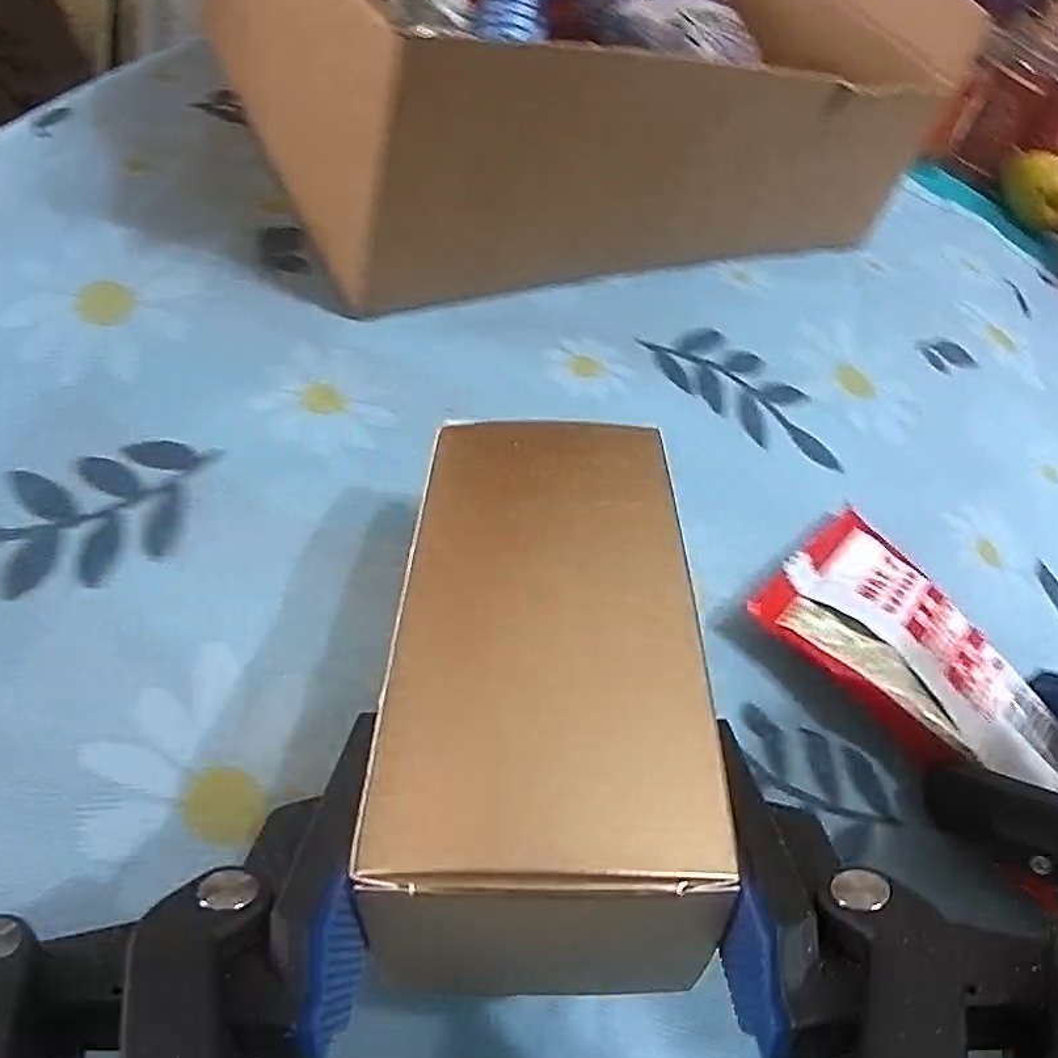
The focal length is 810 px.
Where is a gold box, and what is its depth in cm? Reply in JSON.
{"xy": [548, 677], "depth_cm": 10.3}
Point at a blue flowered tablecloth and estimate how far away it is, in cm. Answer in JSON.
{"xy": [15, 451], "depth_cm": 15.7}
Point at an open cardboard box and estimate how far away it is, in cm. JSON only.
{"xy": [591, 150], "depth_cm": 19.7}
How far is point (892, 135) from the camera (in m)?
0.248
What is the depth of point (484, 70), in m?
0.162
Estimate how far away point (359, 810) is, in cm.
9.0
